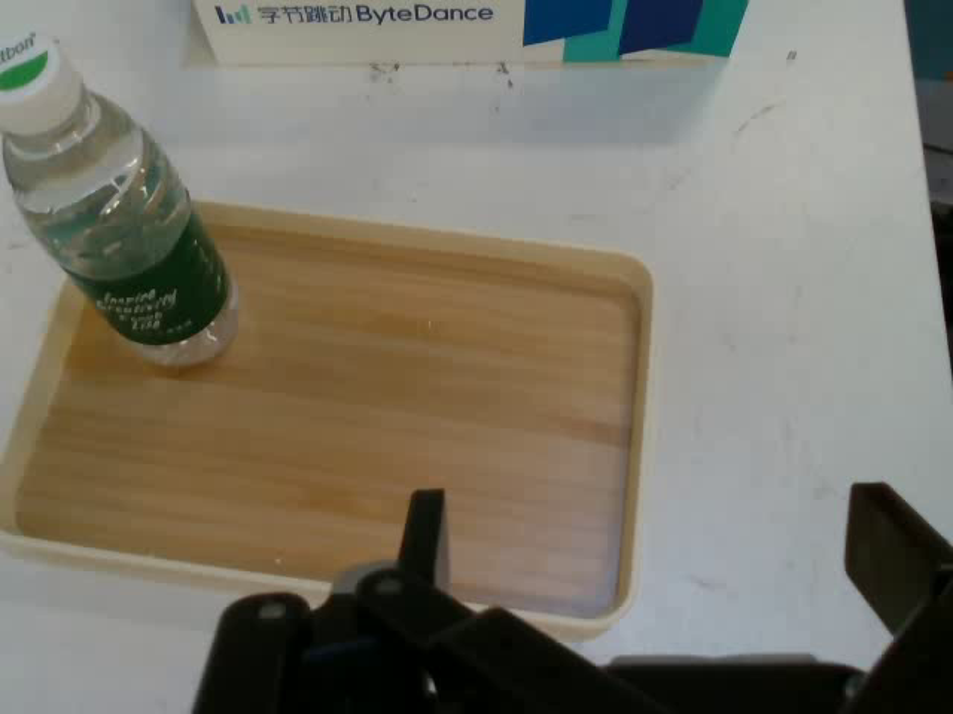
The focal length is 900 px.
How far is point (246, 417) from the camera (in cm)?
45.1
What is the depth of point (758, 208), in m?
0.493
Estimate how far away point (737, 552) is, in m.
0.421
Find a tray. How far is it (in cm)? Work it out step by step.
Location: (402, 360)
Opposite edges: (37, 370), (641, 452)
Apparent span = √((641 - 37)² + (452 - 370)²) = 610 px
Actual span ≈ 30.4 cm
Depth = focal length · actual span / apparent span = 900 · 30.4 / 610 = 44.9 cm
